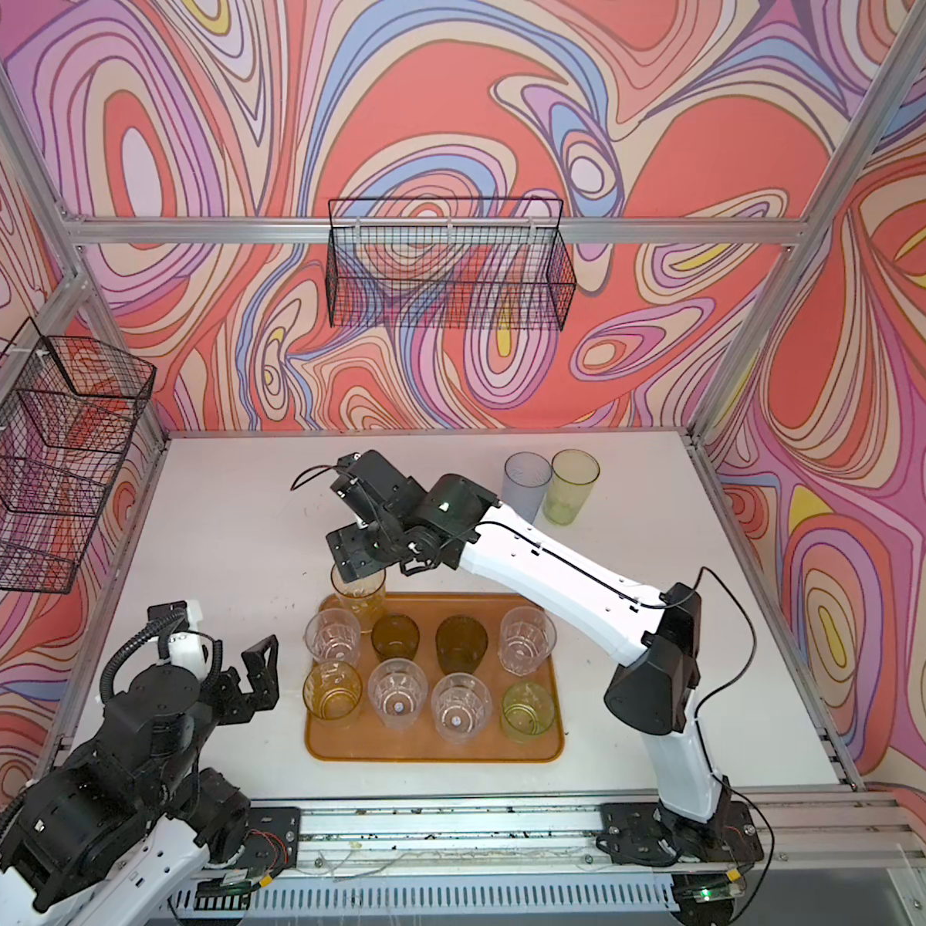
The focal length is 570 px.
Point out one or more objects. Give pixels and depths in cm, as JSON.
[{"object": "yellow short plastic glass", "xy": [332, 690], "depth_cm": 87.0}, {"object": "brown tall glass", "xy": [461, 640], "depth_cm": 84.9}, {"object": "brown short glass front", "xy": [393, 635], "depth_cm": 85.8}, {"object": "clear faceted glass", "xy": [335, 635], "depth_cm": 91.2}, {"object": "clear faceted glass front", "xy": [397, 687], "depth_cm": 87.0}, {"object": "green tall glass", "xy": [574, 471], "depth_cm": 98.3}]
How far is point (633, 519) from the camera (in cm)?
108.7
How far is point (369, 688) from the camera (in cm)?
78.6
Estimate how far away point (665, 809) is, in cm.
65.4
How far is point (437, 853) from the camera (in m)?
0.74
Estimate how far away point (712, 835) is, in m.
0.63
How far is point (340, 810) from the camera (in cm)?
78.3
